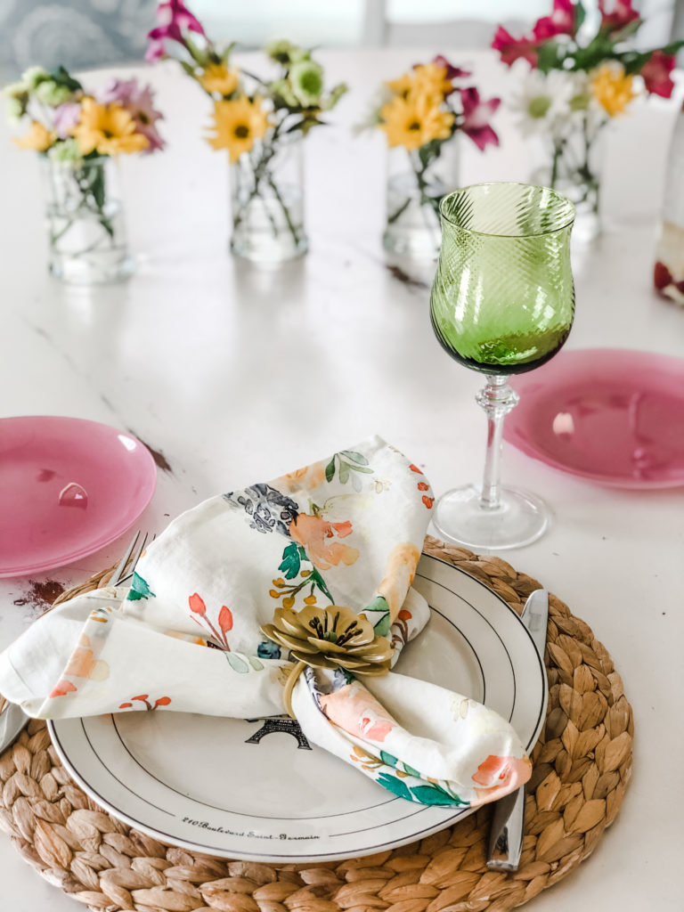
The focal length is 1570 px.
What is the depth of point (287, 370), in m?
1.252
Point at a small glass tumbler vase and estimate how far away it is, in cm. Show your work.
Position in the image: (85, 222)
Opposite edges: (77, 160), (93, 283)
Apparent span = sqrt((93 - 77)**2 + (283 - 160)**2) = 124 px
True span ~ 11.0 cm
Distance = focal length * true span / apparent span = 1570 * 11.0 / 124 = 139.3 cm
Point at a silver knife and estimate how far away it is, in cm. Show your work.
Position in the image: (517, 800)
Opposite edges: (500, 868), (541, 590)
Apparent span = sqrt((541 - 500)**2 + (868 - 590)**2) = 281 px
True span ~ 14.3 cm
Distance = focal length * true span / apparent span = 1570 * 14.3 / 281 = 79.9 cm
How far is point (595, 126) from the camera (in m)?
1.421
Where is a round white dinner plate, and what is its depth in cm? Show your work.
Position in the image: (281, 766)
Opposite edges: (114, 813), (541, 663)
Apparent span = sqrt((541 - 114)**2 + (813 - 663)**2) = 453 px
True span ~ 23.4 cm
Distance = focal length * true span / apparent span = 1570 * 23.4 / 453 = 81.1 cm
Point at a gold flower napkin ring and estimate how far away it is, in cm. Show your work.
Position in the image: (328, 643)
Opposite edges: (264, 634), (391, 650)
Apparent span = sqrt((391 - 264)**2 + (650 - 634)**2) = 128 px
True span ~ 6.8 cm
Distance = focal length * true span / apparent span = 1570 * 6.8 / 128 = 83.4 cm
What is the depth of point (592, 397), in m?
1.170
